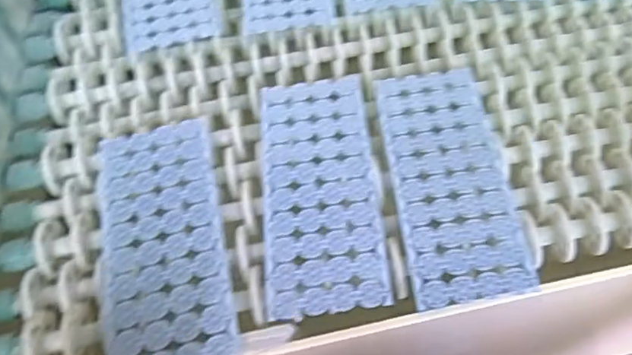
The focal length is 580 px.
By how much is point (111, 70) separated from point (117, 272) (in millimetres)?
191

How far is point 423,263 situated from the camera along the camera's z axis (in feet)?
1.253

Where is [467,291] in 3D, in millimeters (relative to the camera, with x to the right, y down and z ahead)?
(98, 73, 371)

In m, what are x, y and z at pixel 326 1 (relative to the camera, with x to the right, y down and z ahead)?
(0.011, -0.161, 0.526)

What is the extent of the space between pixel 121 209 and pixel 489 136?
271 millimetres

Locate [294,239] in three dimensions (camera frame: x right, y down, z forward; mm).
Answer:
(-13, 41, 404)

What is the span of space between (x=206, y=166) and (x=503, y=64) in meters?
0.258

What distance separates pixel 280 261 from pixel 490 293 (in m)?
0.138

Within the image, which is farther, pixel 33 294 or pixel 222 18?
pixel 222 18

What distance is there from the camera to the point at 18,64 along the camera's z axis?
533 mm

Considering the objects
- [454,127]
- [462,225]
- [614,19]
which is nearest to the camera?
[462,225]

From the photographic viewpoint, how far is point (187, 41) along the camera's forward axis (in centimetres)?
51.9

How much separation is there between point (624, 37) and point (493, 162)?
0.192m

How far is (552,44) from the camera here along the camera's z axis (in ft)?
1.583

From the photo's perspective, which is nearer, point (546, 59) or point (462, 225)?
point (462, 225)

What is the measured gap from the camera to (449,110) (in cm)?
44.5

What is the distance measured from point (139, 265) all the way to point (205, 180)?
73 millimetres

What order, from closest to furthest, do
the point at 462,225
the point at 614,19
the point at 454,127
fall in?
the point at 462,225 < the point at 454,127 < the point at 614,19

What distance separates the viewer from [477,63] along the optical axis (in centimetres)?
48.3

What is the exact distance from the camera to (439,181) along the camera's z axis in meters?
0.412

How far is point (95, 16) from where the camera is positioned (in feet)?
1.825

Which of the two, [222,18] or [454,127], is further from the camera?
[222,18]

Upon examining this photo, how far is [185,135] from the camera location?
1.506 ft
